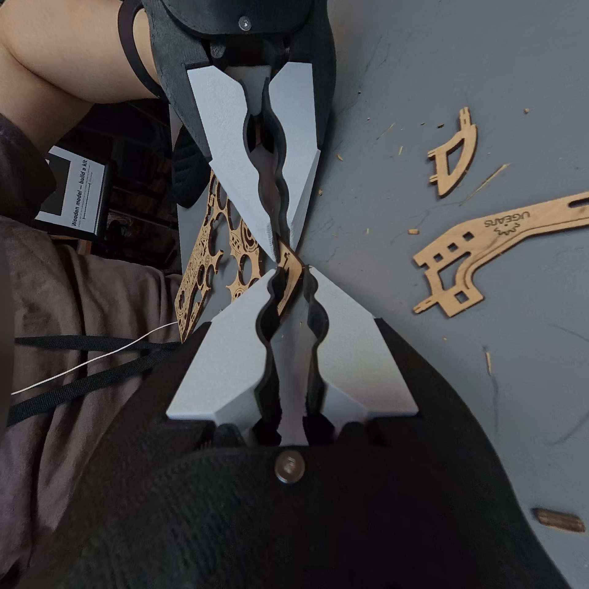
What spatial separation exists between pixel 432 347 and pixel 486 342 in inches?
0.70

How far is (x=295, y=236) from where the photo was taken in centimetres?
15.3

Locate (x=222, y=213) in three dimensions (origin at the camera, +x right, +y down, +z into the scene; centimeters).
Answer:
(-7.2, -8.1, 24.8)

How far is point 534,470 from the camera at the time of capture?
7.4cm

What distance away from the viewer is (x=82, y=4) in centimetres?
22.1

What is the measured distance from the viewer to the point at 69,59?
24.4 centimetres

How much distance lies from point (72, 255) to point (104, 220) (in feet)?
1.581

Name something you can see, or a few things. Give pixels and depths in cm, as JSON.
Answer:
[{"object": "small dark wooden stub", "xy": [560, 522], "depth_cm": 6.8}, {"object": "sheet", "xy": [209, 260], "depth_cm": 24.0}]

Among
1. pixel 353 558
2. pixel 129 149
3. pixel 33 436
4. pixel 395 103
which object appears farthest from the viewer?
pixel 129 149

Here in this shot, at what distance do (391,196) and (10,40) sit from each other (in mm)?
407

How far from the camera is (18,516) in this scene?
198 mm

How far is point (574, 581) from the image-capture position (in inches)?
2.60

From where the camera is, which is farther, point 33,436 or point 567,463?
point 33,436

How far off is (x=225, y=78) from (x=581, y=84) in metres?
0.140

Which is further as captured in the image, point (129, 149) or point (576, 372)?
point (129, 149)

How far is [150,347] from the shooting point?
0.283 m

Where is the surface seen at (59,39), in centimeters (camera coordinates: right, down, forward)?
(-22.3, -24.2, 23.4)

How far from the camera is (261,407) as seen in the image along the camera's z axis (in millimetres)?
73
